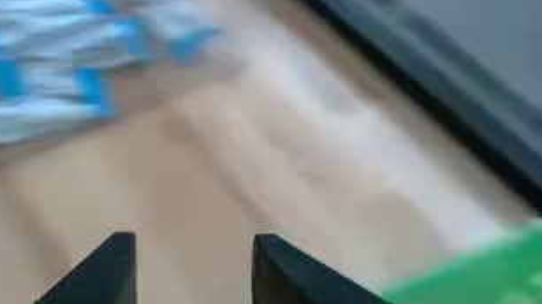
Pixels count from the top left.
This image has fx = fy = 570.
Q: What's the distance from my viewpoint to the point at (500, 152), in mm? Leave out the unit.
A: 341
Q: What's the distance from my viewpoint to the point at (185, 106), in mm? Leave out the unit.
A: 334
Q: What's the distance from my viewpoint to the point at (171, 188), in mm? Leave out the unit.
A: 299
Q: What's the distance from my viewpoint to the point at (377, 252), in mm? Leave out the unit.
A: 303
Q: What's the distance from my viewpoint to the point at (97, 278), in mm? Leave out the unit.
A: 80
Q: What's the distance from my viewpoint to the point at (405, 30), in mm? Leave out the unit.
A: 387
